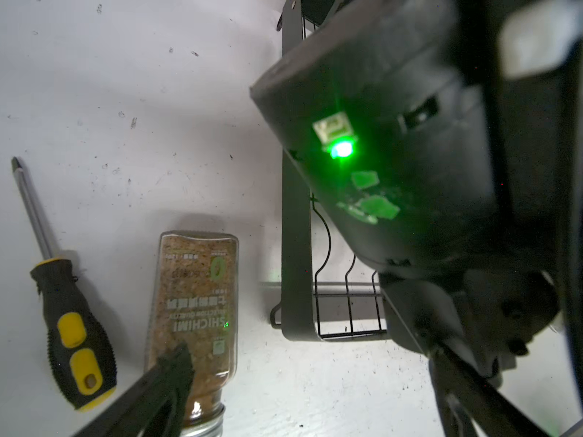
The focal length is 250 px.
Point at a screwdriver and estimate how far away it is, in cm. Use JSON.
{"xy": [81, 354], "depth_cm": 13.8}
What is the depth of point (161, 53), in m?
0.250
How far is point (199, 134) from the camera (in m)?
0.241
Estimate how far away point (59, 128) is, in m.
0.186
